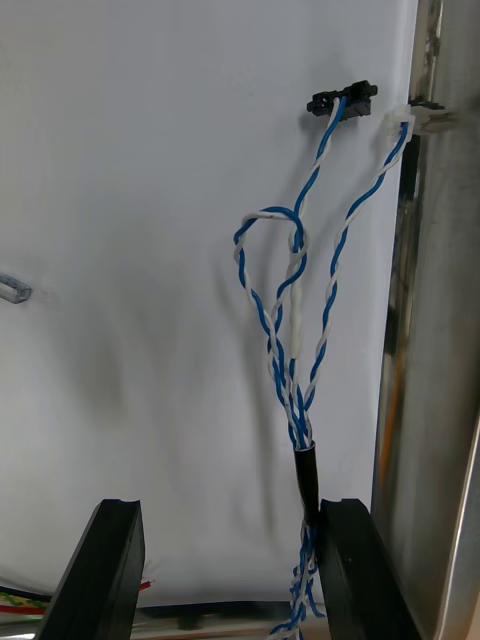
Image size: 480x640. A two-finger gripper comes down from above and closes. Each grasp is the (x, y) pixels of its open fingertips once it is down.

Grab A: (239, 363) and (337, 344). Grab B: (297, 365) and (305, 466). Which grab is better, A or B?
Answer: B

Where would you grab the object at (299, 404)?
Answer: [[252, 425], [343, 407]]

